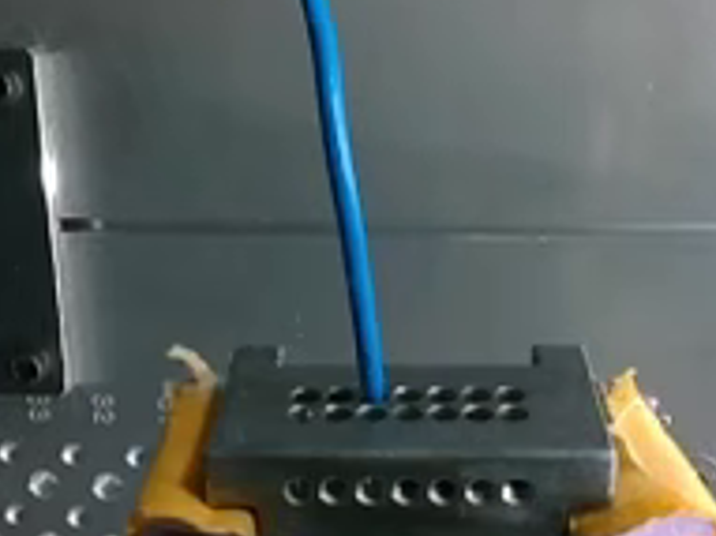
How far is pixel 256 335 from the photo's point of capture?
32.2cm

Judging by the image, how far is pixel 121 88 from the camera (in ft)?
1.023

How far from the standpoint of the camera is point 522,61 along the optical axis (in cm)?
29.0

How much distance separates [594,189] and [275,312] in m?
0.095

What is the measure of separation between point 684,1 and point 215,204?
0.135 m

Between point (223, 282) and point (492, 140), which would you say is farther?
point (223, 282)

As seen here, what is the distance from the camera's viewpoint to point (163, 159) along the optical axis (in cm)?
31.4

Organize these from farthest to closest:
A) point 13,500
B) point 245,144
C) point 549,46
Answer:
point 13,500 → point 245,144 → point 549,46

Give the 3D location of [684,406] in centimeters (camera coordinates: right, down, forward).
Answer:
(8.9, 3.8, 30.5)

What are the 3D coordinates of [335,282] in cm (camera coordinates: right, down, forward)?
(-0.6, 0.4, 31.4)

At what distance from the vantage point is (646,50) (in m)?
0.284

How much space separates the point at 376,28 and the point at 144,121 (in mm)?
70

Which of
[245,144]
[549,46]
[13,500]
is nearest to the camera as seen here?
[549,46]

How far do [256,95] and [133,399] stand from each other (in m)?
0.098

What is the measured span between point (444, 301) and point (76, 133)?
0.113 m

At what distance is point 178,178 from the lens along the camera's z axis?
1.033 feet

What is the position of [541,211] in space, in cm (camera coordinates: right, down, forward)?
(4.9, -1.5, 29.9)

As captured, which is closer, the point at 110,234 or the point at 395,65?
the point at 395,65

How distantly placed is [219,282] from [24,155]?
6.4 cm

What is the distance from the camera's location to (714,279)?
11.62 inches

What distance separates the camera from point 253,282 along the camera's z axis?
0.318 m

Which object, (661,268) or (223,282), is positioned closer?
(661,268)

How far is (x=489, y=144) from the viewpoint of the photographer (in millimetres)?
297
